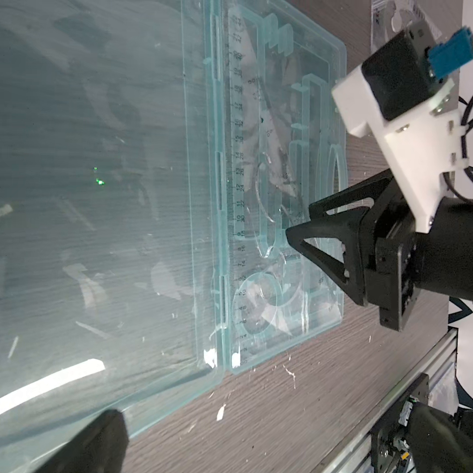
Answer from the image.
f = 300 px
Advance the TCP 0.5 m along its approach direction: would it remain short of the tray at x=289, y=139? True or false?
false

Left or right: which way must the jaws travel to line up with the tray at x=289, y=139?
right

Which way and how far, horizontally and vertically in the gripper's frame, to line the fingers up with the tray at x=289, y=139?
0.026 m to the right / 0.058 m up

